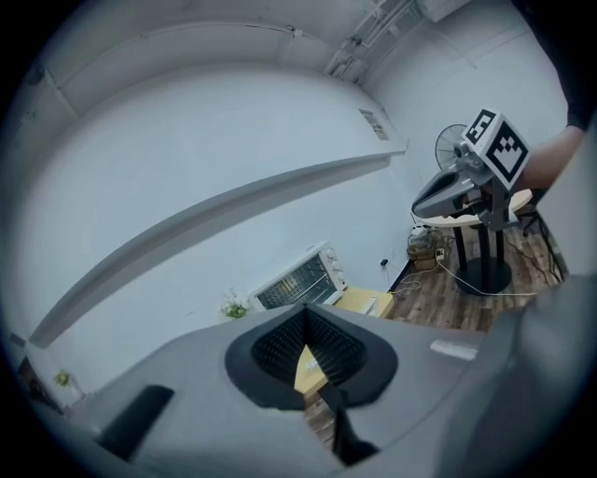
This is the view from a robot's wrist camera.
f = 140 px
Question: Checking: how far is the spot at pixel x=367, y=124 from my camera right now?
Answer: 1454 millimetres

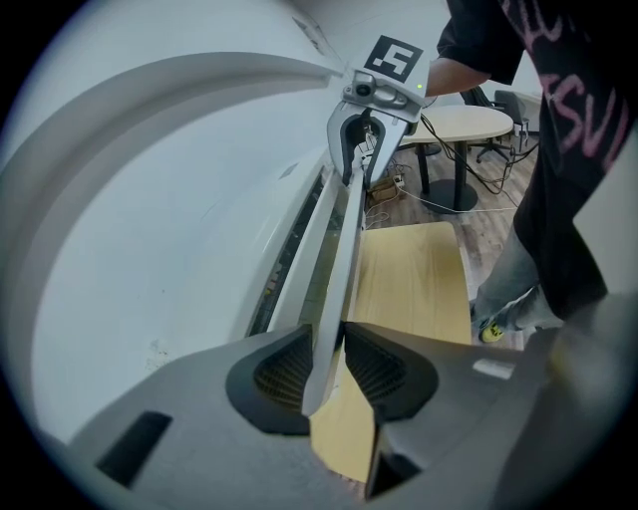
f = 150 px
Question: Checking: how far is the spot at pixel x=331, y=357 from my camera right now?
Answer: 103 millimetres

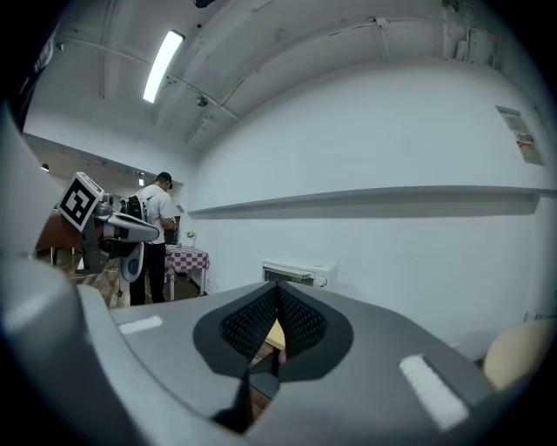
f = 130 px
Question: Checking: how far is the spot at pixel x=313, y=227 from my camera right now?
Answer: 1050 millimetres

